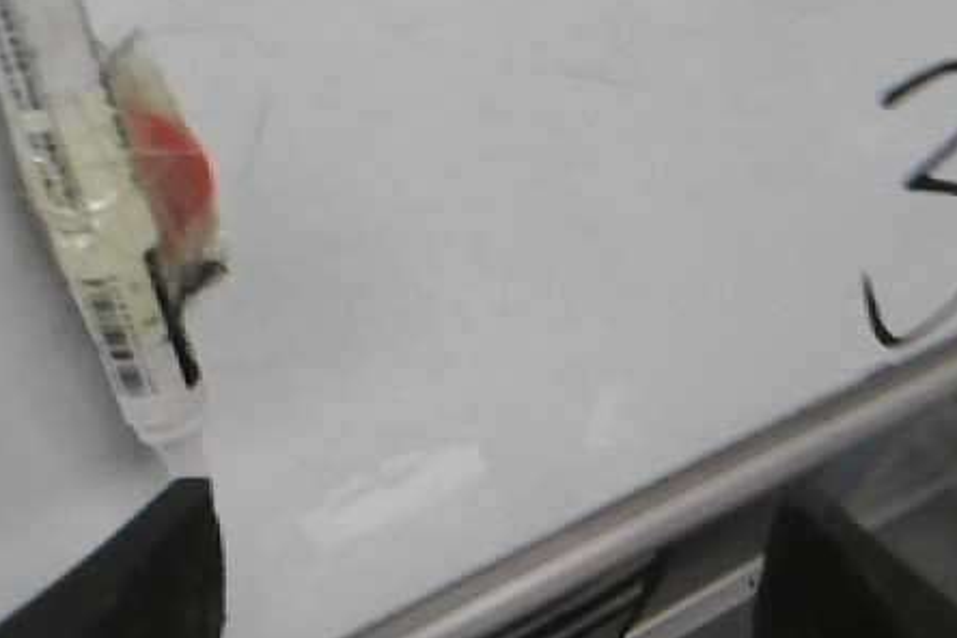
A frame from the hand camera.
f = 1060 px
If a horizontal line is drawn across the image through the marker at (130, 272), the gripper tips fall below it.
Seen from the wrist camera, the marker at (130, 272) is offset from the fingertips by 5.8 cm to the left.
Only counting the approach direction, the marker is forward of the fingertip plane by 6.5 cm.
